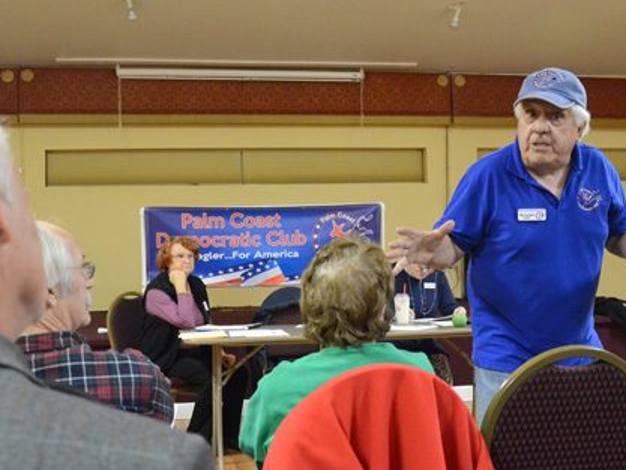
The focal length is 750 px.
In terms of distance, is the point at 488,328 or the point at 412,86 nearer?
the point at 488,328

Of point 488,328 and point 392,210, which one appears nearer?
point 488,328

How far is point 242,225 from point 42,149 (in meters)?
2.09

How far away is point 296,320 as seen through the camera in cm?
517

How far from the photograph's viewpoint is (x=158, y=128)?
280 inches

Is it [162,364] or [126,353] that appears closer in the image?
[126,353]

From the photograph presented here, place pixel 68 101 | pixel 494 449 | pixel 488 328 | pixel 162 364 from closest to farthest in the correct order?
pixel 494 449 < pixel 488 328 < pixel 162 364 < pixel 68 101

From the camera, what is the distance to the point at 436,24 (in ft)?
22.0

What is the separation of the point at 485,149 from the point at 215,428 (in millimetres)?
4975

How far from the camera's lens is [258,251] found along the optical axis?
6.46 metres

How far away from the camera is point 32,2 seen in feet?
19.2

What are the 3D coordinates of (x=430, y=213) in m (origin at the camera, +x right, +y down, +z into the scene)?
(1.19, -0.21, 7.65)

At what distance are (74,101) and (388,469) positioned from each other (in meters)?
6.36

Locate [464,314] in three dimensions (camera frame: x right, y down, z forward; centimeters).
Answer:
(88, 46, 439)

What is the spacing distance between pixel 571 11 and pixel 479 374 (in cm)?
544

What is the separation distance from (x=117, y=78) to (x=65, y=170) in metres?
1.00

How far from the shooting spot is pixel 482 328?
2.07 m

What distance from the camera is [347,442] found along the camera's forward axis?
3.85 feet

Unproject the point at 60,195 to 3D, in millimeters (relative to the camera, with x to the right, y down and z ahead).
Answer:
(-2359, -365, 6906)

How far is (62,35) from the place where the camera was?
6366 mm

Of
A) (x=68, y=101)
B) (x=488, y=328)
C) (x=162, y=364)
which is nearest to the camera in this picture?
(x=488, y=328)

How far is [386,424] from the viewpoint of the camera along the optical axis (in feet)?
3.97

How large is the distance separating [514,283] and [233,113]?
553 centimetres
